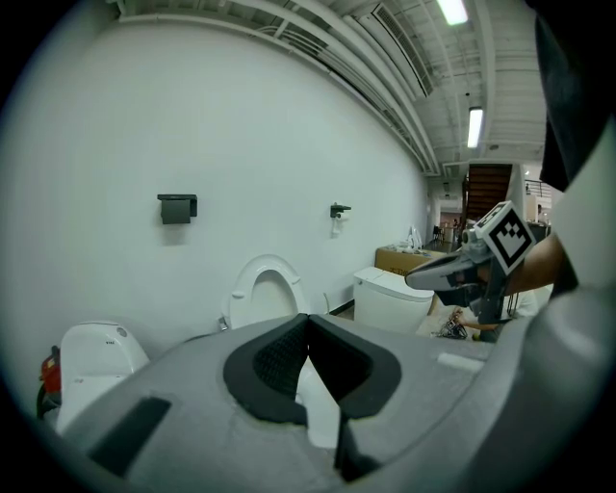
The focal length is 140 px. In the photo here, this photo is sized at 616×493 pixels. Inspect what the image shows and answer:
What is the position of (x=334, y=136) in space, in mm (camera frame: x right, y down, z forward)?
(245, -992, 1133)

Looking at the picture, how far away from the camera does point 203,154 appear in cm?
60.3

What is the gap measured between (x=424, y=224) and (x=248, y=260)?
515.9cm

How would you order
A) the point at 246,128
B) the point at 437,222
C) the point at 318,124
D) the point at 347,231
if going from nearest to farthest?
the point at 246,128 < the point at 318,124 < the point at 347,231 < the point at 437,222

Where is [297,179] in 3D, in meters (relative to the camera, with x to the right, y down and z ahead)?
(-0.068, -0.466, 0.980)

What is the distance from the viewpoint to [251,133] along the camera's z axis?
0.731 metres

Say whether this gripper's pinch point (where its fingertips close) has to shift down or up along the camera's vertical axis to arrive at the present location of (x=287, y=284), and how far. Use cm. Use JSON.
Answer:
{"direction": "down", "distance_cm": 12.4}

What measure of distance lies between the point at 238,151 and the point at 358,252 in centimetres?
143.0

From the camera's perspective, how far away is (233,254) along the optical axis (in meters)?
0.791

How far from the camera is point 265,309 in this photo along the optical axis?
0.578m

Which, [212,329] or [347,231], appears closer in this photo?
[212,329]

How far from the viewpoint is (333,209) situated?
3.926 feet

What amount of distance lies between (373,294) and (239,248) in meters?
1.094

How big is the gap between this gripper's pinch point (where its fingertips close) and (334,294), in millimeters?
1397

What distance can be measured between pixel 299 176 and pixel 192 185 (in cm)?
68.5

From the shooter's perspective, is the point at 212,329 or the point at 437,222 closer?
the point at 212,329

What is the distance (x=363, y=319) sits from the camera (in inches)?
49.39

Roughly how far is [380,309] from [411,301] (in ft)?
0.903

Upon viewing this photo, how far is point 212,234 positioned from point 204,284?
0.287m

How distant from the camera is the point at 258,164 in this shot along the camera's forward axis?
0.797 metres

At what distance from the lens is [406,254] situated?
1.509 m

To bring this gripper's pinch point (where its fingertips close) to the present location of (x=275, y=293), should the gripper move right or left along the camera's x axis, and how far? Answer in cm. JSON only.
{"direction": "left", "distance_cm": 14.8}

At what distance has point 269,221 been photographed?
35.44 inches

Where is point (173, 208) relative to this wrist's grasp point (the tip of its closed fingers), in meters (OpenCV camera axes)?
(-0.601, -0.217, 0.392)

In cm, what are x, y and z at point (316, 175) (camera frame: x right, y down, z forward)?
(6.7, -54.2, 107.1)

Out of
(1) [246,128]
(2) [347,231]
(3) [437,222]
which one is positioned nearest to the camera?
(1) [246,128]
